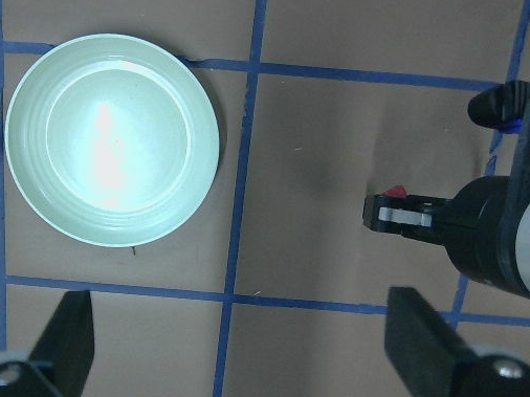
For the TCP to aim directly at the pale mint plate @ x=112, y=132, the required in-plane correction is 4.1 in to the left and 0.8 in up.
The axial distance from the jaws to the pale mint plate @ x=112, y=132 is 12.3 in.
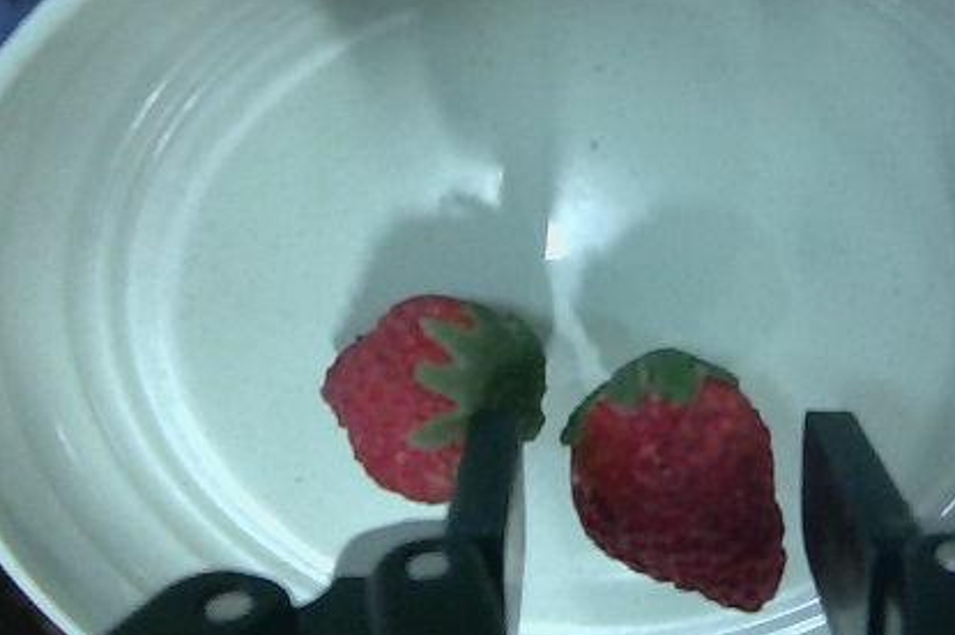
For the TCP to aim directly at the pale mint plate @ x=640, y=77, the required in-plane correction is 0.2 in to the left and 2.3 in up.
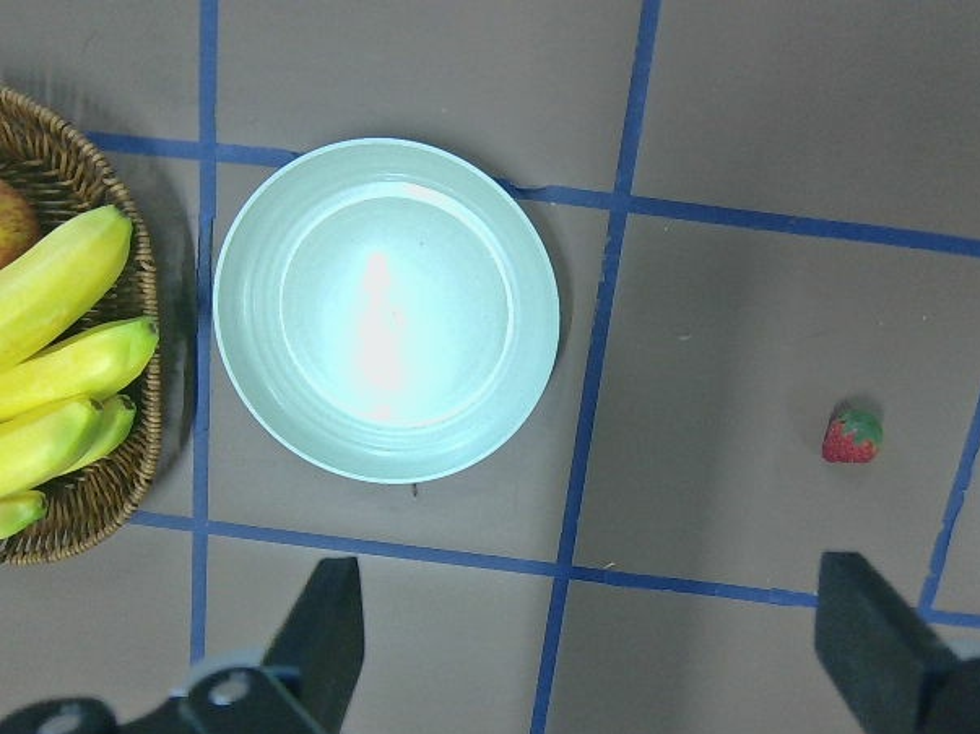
For the TCP to aim directly at the pale mint plate @ x=387, y=304, the required in-plane correction is 4.1 in to the left and 1.0 in up.
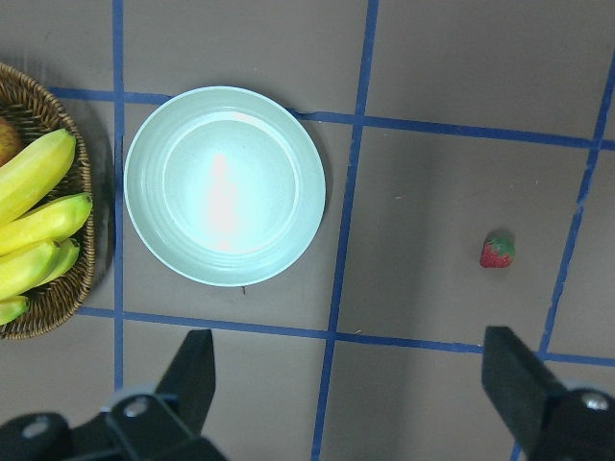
For the TCP to aim directly at the pale mint plate @ x=225, y=178, the required in-plane correction is 4.3 in to the left and 1.1 in up.
